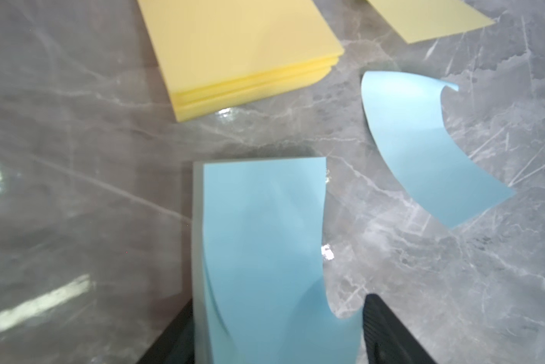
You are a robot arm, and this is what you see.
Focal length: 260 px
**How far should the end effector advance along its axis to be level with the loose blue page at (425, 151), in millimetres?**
60

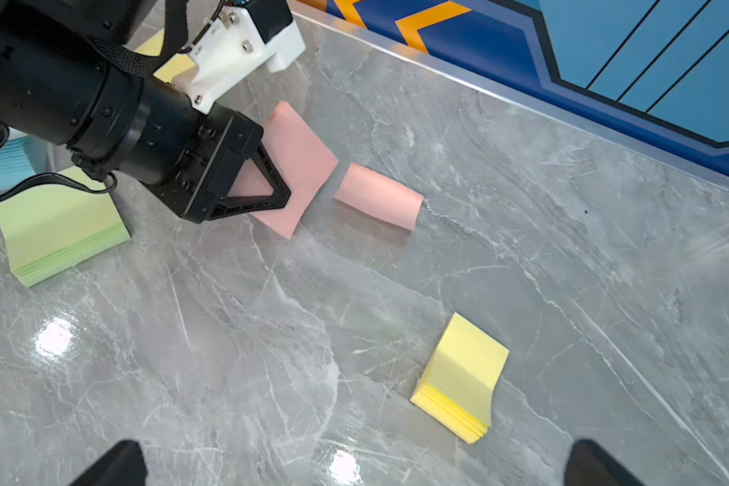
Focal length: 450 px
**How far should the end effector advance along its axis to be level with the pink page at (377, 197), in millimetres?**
310

